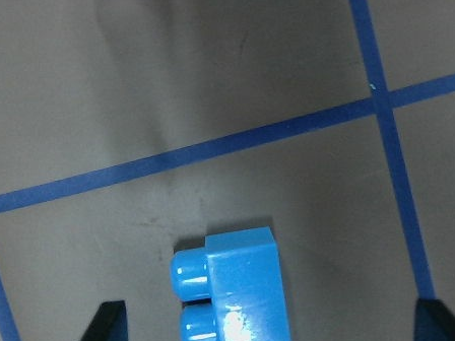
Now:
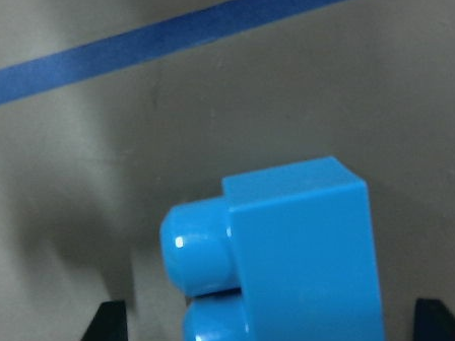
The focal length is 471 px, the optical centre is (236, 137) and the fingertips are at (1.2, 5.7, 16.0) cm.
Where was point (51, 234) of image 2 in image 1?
[109, 265]
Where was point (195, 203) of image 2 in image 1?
[189, 250]
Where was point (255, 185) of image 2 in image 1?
[222, 241]
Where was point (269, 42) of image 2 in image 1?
[232, 162]
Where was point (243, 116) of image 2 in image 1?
[218, 202]
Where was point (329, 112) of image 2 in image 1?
[267, 201]
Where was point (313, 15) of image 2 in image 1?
[256, 149]
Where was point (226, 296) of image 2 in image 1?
[204, 303]
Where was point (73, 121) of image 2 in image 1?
[125, 201]
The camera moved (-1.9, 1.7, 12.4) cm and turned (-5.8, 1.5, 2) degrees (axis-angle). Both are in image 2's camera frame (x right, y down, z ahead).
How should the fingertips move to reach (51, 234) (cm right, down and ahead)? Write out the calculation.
Match in image 1: (109, 265)
Lens distortion: small
With the camera's turn undone = (109, 265) rotated by (5.8, -1.5, -2) degrees = (102, 220)
Disparity in x = 102 - 51 = 51 px
Pixels from centre = 102 - 236 = -134 px
Depth = (focal length · move right - pixels from centre · move ahead) / disparity = (471 · (-1.9) - (-134) · 12.4) / 51 = (-894.9 - (-1661.6)) / 51 = 766.7 / 51 = 15.0 cm
Right of the camera = (x - centre x) · depth / focal length = (51 - 236) · 15.0 / 471 = -5.9 cm
Down from the camera = (y - centre y) · depth / focal length = (234 - 137) · 15.0 / 471 = 3.1 cm
Offset = (right, down, depth) - fingertips = (-5.9, 3.1, 15.0) - (1.2, 5.7, 16.0) = (-7.1, -2.6, -1.0) cm
If I closed now, would that point be between the fingertips? no
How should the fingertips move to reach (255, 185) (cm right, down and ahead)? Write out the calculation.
Match in image 1: (222, 241)
Lens distortion: small
With the camera's turn undone = (222, 241) rotated by (5.8, -1.5, -2) degrees = (213, 193)
Disparity in x = 213 - 255 = -42 px
Pixels from centre = 213 - 236 = -23 px
Depth = (focal length · move right - pixels from centre · move ahead) / disparity = (471 · (-1.9) - (-23) · 12.4) / (-42) = (-894.9 - (-285.2)) / (-42) = -609.7 / (-42) = 14.5 cm
Right of the camera = (x - centre x) · depth / focal length = (255 - 236) · 14.5 / 471 = 0.6 cm
Down from the camera = (y - centre y) · depth / focal length = (185 - 137) · 14.5 / 471 = 1.5 cm
Offset = (right, down, depth) - fingertips = (0.6, 1.5, 14.5) - (1.2, 5.7, 16.0) = (-0.6, -4.2, -1.5) cm
If I closed now, would that point be between the fingertips? no
